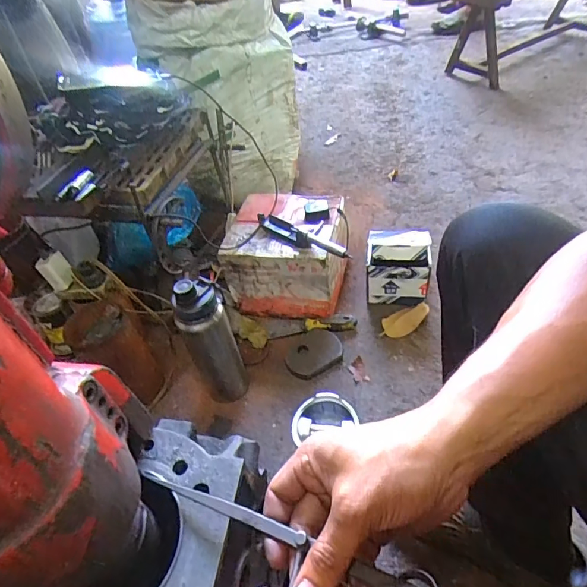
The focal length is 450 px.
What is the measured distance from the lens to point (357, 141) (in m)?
1.45

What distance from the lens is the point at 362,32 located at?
2.06 metres

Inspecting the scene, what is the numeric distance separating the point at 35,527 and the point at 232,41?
1061mm

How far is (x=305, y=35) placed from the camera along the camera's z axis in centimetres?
223.9

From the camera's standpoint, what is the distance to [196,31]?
986mm

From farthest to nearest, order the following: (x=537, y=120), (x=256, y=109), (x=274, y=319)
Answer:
(x=537, y=120) > (x=256, y=109) > (x=274, y=319)

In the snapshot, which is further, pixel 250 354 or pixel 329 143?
pixel 329 143

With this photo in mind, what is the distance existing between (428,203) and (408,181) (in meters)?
0.12

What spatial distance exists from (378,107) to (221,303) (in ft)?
3.97

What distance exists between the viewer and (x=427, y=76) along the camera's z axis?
1.70m

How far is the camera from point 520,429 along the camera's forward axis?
0.28 meters

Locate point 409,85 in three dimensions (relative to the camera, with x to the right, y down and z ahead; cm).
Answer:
(43.9, -78.5, 168.6)

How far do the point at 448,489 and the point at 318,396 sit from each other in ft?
1.47

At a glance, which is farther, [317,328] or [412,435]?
[317,328]

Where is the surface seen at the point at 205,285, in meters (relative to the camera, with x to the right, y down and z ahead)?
(-0.135, -0.012, 0.685)

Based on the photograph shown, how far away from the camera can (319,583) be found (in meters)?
0.24

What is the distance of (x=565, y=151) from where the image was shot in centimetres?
121.4

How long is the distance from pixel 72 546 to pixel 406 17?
265.4 cm

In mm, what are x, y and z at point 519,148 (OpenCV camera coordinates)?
(641, -412, 1264)

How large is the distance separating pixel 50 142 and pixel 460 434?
81.6cm

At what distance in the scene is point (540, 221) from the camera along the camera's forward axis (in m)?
0.41

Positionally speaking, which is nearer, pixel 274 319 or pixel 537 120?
pixel 274 319

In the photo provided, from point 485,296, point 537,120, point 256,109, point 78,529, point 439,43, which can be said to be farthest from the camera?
point 439,43
